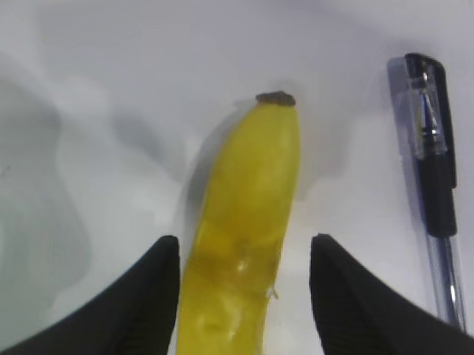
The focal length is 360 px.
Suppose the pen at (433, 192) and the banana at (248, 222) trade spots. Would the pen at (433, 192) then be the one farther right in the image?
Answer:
no
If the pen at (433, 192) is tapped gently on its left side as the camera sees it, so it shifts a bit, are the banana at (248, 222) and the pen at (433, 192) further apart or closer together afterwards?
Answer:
further apart
